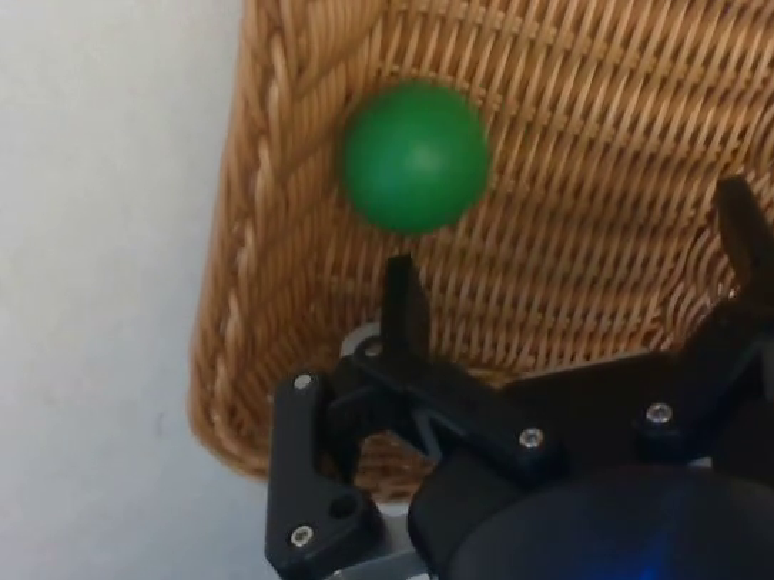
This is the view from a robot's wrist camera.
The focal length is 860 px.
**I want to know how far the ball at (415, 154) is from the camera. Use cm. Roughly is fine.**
Roughly 25 cm from the viewpoint.

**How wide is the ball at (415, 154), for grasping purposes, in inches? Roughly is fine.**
It measures about 2 in.

